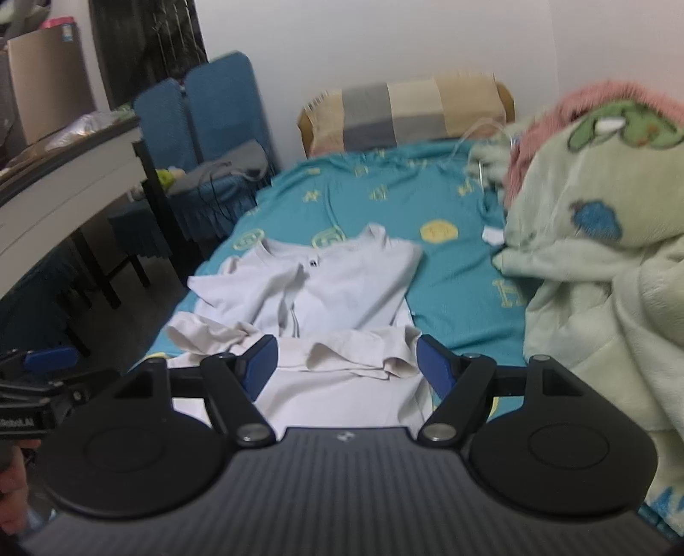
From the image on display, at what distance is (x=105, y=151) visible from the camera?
0.623m

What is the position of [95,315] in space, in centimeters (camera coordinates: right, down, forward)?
(-139.0, 27.0, 132.8)

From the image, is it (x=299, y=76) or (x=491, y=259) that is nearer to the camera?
(x=491, y=259)

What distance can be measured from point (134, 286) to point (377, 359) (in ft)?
5.479

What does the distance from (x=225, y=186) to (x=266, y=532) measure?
1175 millimetres

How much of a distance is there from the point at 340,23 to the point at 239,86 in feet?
1.747

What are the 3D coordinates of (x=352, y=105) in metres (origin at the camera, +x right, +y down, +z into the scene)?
(0.017, -0.562, 1.017)

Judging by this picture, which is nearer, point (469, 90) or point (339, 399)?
point (339, 399)

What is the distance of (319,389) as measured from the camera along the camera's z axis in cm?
29.0

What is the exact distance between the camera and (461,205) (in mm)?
613

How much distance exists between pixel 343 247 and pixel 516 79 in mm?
1118

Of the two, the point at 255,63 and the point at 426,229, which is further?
the point at 255,63

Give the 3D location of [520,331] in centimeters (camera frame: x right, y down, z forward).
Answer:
(20.4, 7.7, 33.2)

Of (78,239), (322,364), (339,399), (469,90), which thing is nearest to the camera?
(339,399)

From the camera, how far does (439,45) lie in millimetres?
1005

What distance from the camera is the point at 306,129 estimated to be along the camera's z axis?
3.807ft

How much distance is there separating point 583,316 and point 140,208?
1.440 meters

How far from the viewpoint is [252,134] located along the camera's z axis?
1.334 meters

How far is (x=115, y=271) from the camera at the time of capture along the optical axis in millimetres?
1575

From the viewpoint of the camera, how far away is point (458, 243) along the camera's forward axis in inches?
19.62

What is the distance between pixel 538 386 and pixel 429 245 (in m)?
0.450

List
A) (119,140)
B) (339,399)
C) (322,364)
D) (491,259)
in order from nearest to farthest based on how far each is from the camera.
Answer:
(339,399), (322,364), (491,259), (119,140)

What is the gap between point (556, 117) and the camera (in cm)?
44.8
